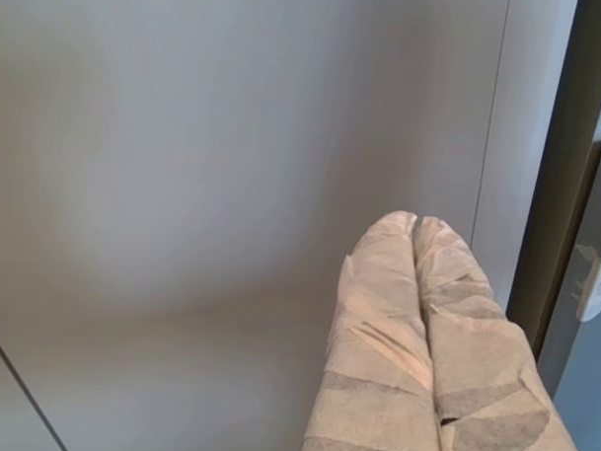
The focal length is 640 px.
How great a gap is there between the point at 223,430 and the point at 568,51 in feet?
1.772

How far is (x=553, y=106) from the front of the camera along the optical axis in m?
0.585

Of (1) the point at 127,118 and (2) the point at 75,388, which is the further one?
(2) the point at 75,388

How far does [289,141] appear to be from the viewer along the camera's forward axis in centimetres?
51.5

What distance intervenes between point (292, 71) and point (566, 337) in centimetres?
46.1

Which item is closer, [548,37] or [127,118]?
[127,118]

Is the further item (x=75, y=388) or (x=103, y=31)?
(x=75, y=388)

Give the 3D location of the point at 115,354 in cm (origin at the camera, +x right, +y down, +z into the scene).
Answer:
(-16.9, 12.0, 60.0)

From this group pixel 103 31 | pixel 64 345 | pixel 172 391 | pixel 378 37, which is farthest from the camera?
pixel 172 391

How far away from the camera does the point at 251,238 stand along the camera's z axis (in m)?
0.566

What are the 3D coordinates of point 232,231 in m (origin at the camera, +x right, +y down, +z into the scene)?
(-0.056, 0.006, 0.554)

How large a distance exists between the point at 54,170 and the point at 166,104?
0.091m

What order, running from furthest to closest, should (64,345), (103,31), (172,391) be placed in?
(172,391) > (64,345) > (103,31)

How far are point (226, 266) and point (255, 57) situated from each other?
0.195 meters

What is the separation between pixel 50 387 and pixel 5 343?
0.072m

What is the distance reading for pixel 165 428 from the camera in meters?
0.694

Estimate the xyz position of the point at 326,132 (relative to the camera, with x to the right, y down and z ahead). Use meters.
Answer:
(0.022, -0.074, 0.520)

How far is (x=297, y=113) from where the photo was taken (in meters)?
0.502

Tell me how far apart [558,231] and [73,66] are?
1.647ft

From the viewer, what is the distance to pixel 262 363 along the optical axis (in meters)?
0.680

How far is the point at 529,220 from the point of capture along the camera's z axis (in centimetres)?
72.0

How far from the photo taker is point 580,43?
0.570m

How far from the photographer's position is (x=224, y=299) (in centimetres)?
60.0
